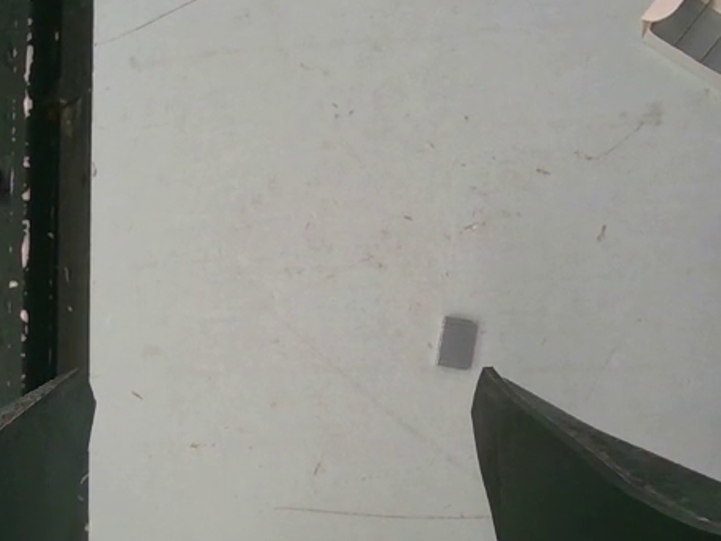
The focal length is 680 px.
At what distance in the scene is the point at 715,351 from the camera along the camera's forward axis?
30.1 cm

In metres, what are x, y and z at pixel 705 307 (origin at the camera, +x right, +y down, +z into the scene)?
(0.145, 0.016, 0.304)

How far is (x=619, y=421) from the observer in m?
0.300

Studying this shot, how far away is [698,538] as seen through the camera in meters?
0.072

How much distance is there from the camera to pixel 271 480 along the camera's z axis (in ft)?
1.015

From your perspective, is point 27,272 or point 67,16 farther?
point 67,16

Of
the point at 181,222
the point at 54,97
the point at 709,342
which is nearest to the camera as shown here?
the point at 709,342

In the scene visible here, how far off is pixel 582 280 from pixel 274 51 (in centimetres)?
18.1

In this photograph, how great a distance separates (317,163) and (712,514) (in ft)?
0.882

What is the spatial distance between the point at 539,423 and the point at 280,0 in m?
0.286

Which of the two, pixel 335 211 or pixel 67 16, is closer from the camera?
pixel 335 211

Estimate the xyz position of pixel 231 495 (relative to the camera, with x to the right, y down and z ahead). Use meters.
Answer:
(-0.061, 0.106, 0.310)

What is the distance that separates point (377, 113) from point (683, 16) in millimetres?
134

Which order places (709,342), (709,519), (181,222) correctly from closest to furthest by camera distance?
1. (709,519)
2. (709,342)
3. (181,222)

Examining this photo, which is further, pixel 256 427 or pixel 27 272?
pixel 27 272

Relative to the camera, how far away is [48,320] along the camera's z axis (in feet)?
1.095

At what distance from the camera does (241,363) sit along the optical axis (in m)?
0.318

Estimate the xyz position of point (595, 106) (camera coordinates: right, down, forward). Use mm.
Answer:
(103, -72, 321)

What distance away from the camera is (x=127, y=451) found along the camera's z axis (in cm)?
31.7

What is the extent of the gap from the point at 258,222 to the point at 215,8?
0.113m

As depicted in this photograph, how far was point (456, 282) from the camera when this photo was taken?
1.033 feet

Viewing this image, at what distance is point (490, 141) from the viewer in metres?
0.323

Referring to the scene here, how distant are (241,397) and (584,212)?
176 millimetres
